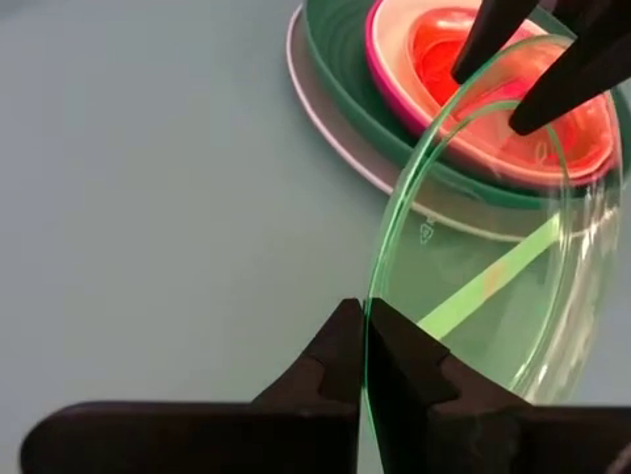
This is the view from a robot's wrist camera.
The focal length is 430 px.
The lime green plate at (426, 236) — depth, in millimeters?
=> 236 millimeters
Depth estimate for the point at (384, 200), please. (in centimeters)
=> 25.3 centimeters
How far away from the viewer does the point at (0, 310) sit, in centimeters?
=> 17.2 centimeters
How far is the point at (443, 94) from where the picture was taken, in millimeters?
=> 281 millimeters
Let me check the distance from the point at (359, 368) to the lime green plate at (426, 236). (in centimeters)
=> 17.7 centimeters
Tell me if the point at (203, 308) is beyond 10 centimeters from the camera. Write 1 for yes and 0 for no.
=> 1
